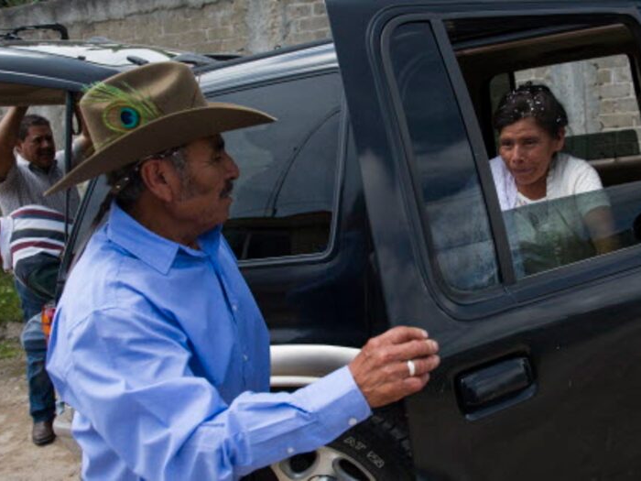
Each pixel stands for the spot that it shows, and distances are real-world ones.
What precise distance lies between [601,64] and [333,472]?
262cm

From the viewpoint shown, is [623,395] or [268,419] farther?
[623,395]

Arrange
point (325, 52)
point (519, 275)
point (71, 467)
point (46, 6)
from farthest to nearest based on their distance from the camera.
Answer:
point (46, 6) → point (71, 467) → point (325, 52) → point (519, 275)

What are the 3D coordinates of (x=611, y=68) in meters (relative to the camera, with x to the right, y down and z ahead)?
(1.50, -0.89, 3.98)

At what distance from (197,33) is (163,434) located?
6.82 metres

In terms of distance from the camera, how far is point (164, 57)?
3406mm

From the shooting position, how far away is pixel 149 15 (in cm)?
789

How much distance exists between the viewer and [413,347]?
4.83ft

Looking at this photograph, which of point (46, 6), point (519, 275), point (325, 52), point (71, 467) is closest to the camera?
point (519, 275)

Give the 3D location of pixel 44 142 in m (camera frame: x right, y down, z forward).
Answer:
(-1.65, -0.59, 4.72)

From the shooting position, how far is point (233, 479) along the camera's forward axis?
1.43 m

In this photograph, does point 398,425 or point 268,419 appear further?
point 398,425

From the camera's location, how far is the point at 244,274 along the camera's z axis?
2491mm

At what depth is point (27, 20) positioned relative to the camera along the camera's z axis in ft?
27.9

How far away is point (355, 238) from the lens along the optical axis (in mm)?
2254

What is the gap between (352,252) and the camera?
2256mm

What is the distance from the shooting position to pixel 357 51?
5.71 ft

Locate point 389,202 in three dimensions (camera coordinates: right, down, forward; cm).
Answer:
(15, -8, 172)

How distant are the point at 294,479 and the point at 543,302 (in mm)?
1027

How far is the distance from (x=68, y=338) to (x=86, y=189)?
4.68 ft

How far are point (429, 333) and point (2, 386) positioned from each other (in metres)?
4.46

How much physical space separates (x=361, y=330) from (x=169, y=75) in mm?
905

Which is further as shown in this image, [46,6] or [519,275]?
[46,6]
